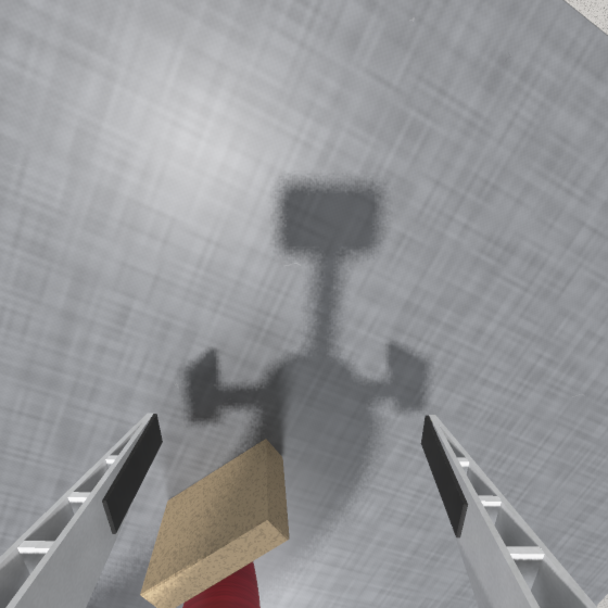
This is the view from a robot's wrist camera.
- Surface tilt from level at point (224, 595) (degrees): 86
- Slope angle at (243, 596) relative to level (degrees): 86
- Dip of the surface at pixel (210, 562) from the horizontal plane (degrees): 1
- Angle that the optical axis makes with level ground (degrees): 71
